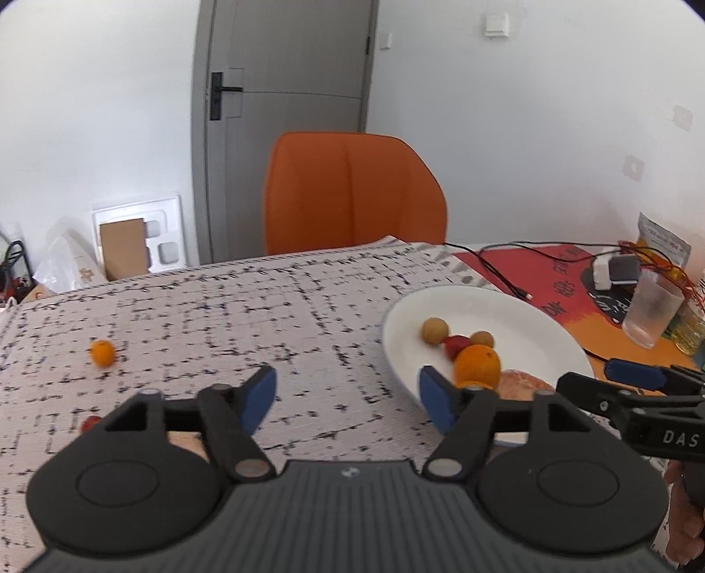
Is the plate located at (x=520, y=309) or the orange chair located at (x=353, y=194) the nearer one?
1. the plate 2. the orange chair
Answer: 1.
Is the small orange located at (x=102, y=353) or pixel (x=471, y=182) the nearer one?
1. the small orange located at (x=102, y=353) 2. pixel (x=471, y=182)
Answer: 1.
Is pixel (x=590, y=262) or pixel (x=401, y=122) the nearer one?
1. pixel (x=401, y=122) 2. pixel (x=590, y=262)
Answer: 2.
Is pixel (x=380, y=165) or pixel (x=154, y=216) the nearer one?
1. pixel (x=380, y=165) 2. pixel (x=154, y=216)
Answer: 1.
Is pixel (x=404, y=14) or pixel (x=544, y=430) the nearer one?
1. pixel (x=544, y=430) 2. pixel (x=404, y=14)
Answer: 1.
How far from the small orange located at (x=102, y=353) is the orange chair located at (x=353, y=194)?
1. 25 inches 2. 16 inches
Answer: 1.
